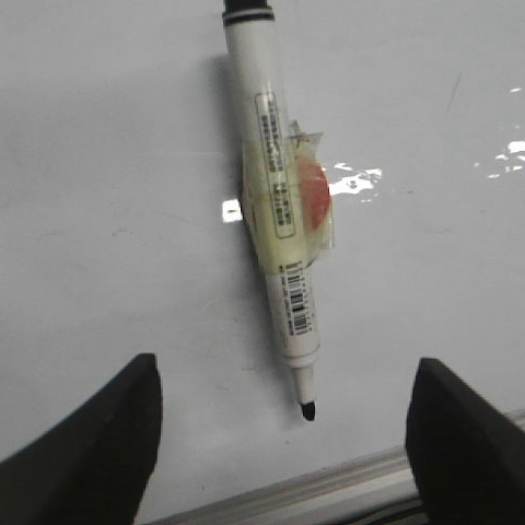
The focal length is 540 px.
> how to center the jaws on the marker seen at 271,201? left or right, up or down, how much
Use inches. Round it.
Needs 0 in to the left and 1 in up to point at the marker seen at 271,201.
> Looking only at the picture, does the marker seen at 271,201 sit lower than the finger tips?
No.
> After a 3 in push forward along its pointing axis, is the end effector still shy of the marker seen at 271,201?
no
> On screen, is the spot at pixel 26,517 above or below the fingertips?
The spot at pixel 26,517 appears below the fingertips in the image.
